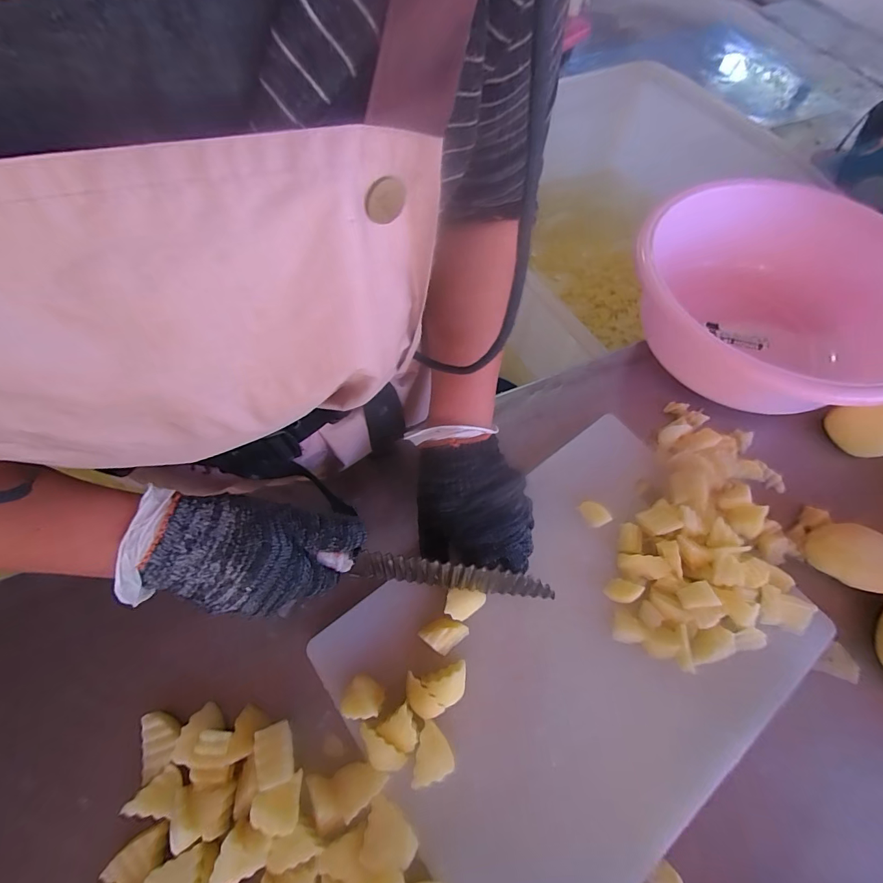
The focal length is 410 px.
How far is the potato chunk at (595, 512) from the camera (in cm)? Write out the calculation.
Edges: (585, 501), (604, 526)
Actual size ≈ 2.8 cm
Size in pixels = sqrt((604 - 585)^2 + (526 - 501)^2) = 31 px
Distance = focal length * actual size / size in pixels = 410 * 2.8 / 31 = 37.0 cm
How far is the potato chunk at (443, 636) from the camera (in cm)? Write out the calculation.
Edges: (432, 650), (460, 622)
Actual size ≈ 3.1 cm
Size in pixels = sqrt((460 - 432)^2 + (650 - 622)^2) = 40 px
Distance = focal length * actual size / size in pixels = 410 * 3.1 / 40 = 31.8 cm
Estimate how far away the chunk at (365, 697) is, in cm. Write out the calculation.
Edges: (362, 674), (362, 721)
Actual size ≈ 3.4 cm
Size in pixels = 721 - 674 = 47 px
Distance = focal length * actual size / size in pixels = 410 * 3.4 / 47 = 29.7 cm
